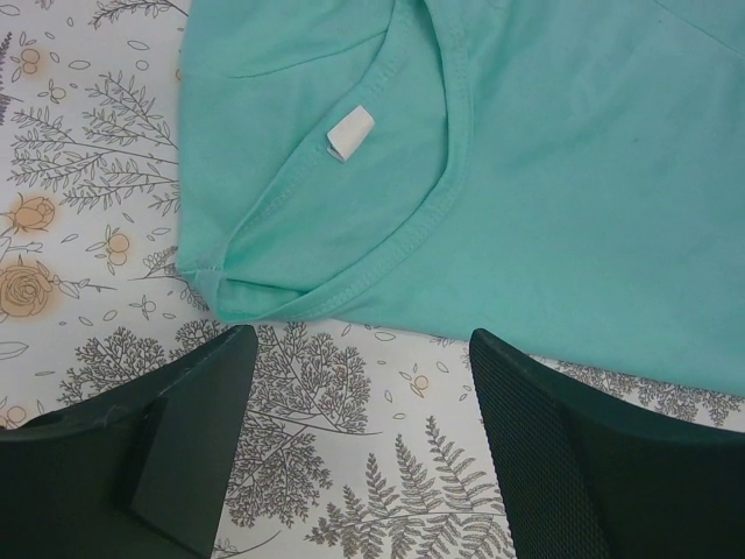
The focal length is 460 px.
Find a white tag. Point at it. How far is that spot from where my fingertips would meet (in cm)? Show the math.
Where the fingertips would meet: at (359, 339), depth ~ 14.9 cm
White tag: at (348, 132), depth ~ 24.9 cm
Ahead = object depth - fingertip depth = 24.9 - 14.9 = 10.0 cm
Right of the fingertips ~ -0.7 cm
Down from the fingertips ~ -10.1 cm
Total distance = sqrt(ahead**2 + right**2 + down**2) = sqrt(10.0**2 + (-0.7)**2 + (-10.1)**2) = 14.2 cm
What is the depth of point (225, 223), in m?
0.240
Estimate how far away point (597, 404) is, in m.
0.084
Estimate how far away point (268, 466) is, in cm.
23.4
